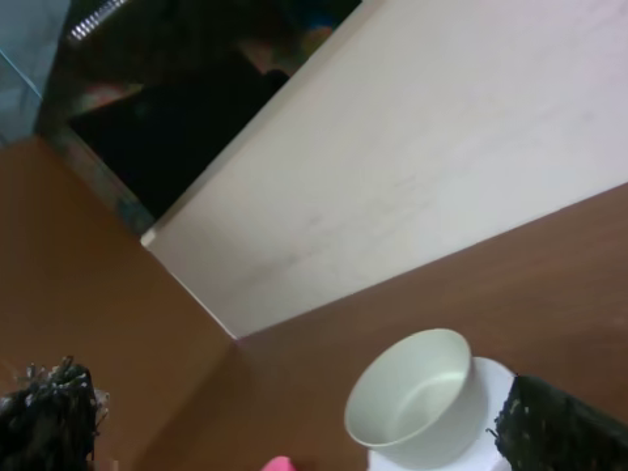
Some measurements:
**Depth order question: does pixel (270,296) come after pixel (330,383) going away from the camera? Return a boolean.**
true

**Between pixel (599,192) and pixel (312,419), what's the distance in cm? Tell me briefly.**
Close to 47.8 centimetres.

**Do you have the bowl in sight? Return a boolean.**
true

